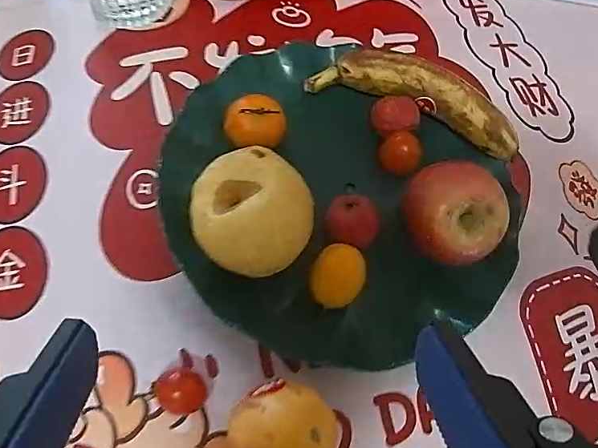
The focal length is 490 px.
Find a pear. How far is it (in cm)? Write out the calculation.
Pixel: (252, 211)
Edges: (200, 172), (301, 253)
Size in the image = √((301 − 200)² + (253 − 172)²) = 129 px
Physical size ≈ 7.1 cm
Depth = focal length × physical size / size in the image = 490 × 7.1 / 129 = 27.0 cm
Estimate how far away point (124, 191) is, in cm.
32.5
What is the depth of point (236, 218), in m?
0.254
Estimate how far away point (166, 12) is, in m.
0.420
